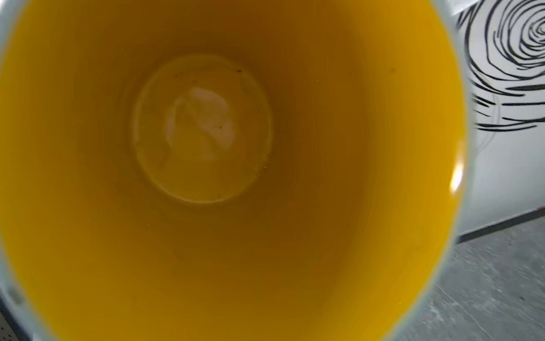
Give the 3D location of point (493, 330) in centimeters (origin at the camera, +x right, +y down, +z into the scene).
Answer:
(28.4, 19.4, 44.1)

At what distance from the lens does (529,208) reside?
1.977 feet

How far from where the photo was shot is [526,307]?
0.446m

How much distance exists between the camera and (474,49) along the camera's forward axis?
0.505m

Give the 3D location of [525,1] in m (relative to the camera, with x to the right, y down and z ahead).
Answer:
(0.372, -0.240, 0.473)

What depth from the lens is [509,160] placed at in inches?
22.54

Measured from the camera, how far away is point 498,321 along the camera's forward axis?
44.7 cm

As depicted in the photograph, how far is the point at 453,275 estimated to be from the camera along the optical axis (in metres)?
0.524

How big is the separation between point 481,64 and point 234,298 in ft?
1.923

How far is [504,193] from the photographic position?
597mm

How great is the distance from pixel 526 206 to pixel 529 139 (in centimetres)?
12.1

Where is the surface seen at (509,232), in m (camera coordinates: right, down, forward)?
(0.377, 0.091, 0.537)

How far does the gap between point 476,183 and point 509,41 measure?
233mm

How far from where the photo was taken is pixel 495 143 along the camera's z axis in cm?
56.3

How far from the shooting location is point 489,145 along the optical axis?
0.565m

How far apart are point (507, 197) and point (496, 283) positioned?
0.187 meters
